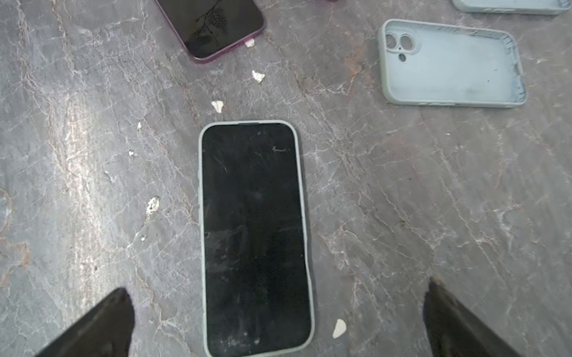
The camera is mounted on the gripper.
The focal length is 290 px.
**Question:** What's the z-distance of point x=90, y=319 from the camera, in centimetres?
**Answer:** 8.0 cm, roughly.

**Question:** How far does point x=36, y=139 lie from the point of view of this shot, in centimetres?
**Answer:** 19.5 cm, roughly.

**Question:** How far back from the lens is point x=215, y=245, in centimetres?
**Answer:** Its depth is about 20.7 cm.

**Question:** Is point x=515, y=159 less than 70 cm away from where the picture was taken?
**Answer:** yes

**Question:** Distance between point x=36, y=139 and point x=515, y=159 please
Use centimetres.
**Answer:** Estimated: 39.7 cm.

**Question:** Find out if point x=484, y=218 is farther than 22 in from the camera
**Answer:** no

